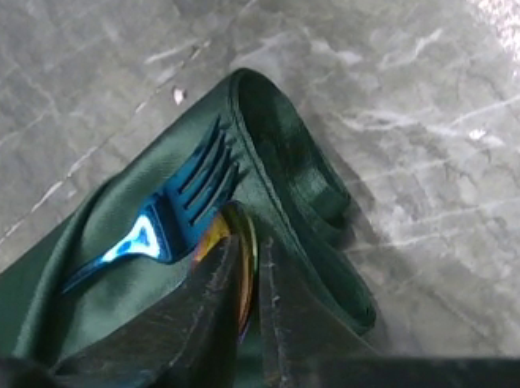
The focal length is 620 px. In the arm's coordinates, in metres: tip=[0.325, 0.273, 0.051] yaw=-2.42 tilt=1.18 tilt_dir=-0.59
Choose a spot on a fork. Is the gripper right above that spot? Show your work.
Fork: at (166, 215)
Spot straight below the gripper: (247, 253)
Error right in the picture ≈ -0.042 m
Error up in the picture ≈ 0.016 m
Picture right, in the arm's axes = (cos(yaw), sin(yaw)) = (cos(-2.42), sin(-2.42)) = (-0.751, -0.661)
Picture up, in the arm's axes = (-sin(yaw), cos(yaw)) = (0.661, -0.751)
Move = error right × picture right + error up × picture up = -0.042 × (-0.751, -0.661) + 0.016 × (0.661, -0.751) = (0.042, 0.016) m
New position = tip + move = (0.325, 0.273) + (0.042, 0.016) = (0.367, 0.289) m
Length of the move = √(0.042² + 0.016²) = 0.045 m
Lined up (within 0.02 m)? 0.045 ≥ 0.02, so no
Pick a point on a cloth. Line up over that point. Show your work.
Cloth: at (297, 196)
Spot straight below the gripper: (247, 253)
Error right in the picture ≈ 0.003 m
Error up in the picture ≈ 0.017 m
Picture right, in the arm's axes = (cos(yaw), sin(yaw)) = (cos(-2.42), sin(-2.42)) = (-0.751, -0.661)
Picture up, in the arm's axes = (-sin(yaw), cos(yaw)) = (0.661, -0.751)
Move = error right × picture right + error up × picture up = 0.003 × (-0.751, -0.661) + 0.017 × (0.661, -0.751) = (0.009, -0.015) m
New position = tip + move = (0.325, 0.273) + (0.009, -0.015) = (0.334, 0.258) m
Length of the move = √(0.009² + (-0.015)²) = 0.017 m
Lined up already (within 0.02 m)? 0.017 < 0.02, so yes
